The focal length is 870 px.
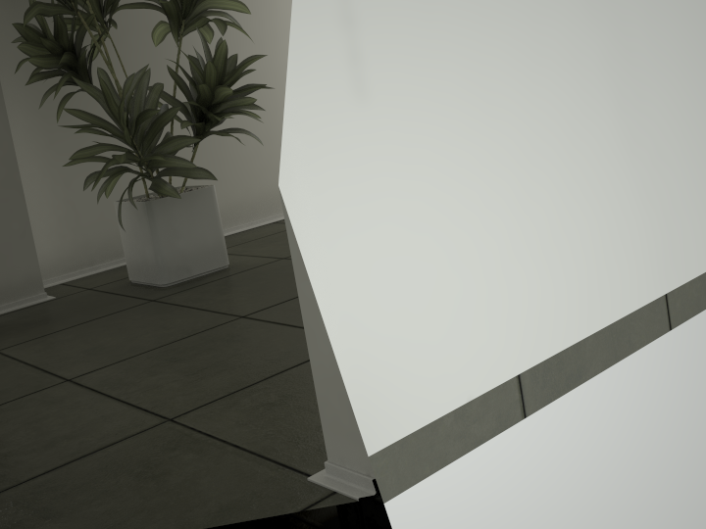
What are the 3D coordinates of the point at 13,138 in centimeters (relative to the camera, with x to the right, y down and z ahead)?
(-152, -56, 382)

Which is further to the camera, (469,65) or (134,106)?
(134,106)

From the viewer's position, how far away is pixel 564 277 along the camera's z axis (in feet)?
6.59

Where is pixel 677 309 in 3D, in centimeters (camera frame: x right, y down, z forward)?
(86, 12, 233)

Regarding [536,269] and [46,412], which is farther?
[46,412]

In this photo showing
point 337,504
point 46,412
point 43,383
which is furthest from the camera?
point 43,383

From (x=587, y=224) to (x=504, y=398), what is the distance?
18.8 inches

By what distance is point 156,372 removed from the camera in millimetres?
2383

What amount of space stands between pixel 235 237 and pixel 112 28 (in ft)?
3.93

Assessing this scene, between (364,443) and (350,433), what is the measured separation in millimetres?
138

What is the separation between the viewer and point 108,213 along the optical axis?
413 cm

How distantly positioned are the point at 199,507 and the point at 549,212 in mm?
982

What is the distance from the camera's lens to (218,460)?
1.74m

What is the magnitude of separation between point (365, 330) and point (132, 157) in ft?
6.64

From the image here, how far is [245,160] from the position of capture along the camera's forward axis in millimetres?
4611

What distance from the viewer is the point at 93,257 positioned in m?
4.10

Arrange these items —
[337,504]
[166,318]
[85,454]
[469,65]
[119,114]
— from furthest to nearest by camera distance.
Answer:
[119,114], [166,318], [85,454], [469,65], [337,504]

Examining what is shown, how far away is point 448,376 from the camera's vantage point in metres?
1.77

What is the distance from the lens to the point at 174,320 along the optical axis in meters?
2.92

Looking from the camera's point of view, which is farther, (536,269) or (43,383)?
(43,383)

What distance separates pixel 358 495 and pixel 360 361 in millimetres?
240

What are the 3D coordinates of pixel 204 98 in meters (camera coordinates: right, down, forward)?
(-0.61, -0.68, 3.49)

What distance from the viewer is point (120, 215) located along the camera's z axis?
3.36 m
